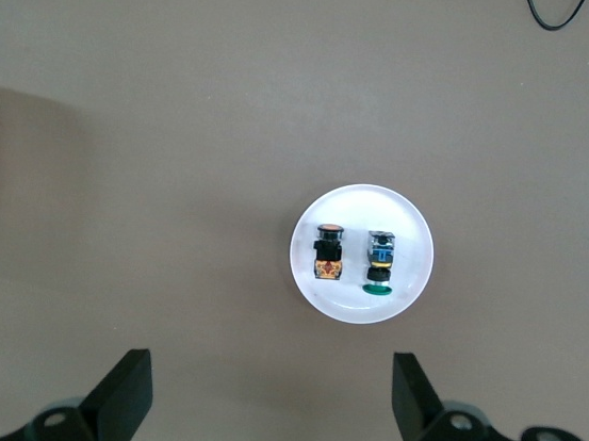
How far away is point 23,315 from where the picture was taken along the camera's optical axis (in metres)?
0.60

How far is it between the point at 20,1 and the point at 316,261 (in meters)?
0.51

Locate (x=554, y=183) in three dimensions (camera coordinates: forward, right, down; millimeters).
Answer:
(522, 337, -48)

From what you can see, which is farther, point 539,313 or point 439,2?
point 539,313

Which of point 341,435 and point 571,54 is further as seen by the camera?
point 341,435

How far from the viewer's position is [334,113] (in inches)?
20.81

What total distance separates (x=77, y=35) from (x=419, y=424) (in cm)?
60.8

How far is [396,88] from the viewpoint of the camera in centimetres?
51.8

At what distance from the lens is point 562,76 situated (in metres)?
0.50

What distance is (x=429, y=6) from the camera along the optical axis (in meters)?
0.50

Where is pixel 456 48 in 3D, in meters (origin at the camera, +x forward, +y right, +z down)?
(0.506, 0.203, -0.216)

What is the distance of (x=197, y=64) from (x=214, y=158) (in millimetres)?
122

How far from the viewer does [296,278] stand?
546mm

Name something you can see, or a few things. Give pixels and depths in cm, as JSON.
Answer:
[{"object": "orange switch", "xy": [328, 252], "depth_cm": 52.6}]

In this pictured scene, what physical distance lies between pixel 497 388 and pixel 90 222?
0.61m

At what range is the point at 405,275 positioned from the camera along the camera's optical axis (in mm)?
545

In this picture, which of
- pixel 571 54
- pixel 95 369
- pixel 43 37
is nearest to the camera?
pixel 571 54

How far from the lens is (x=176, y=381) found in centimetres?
60.2
